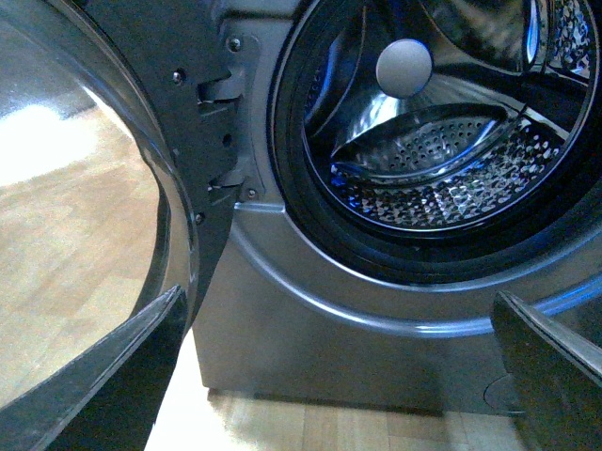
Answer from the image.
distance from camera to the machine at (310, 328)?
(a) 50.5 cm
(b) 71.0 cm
(a) 50.5 cm
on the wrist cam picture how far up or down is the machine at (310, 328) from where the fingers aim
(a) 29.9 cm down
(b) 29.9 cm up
(a) 29.9 cm down
